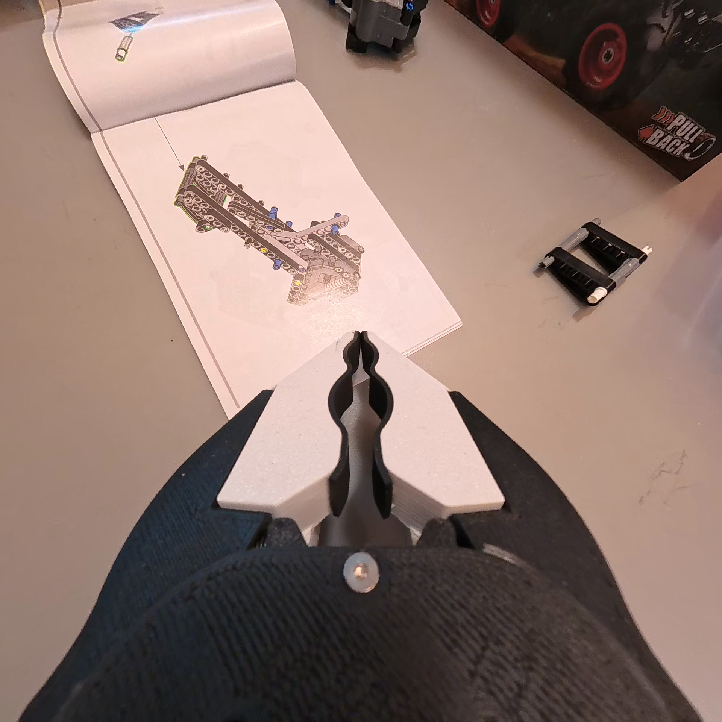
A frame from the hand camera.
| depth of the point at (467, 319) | 6.6 inches |
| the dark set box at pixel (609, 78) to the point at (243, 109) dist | 9.8 inches |
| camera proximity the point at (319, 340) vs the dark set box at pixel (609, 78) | The point at (319, 340) |
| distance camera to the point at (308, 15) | 8.8 inches |
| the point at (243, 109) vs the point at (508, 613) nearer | The point at (508, 613) |
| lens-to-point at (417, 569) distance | 2.0 inches |
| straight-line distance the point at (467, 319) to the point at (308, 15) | 10.1 inches |
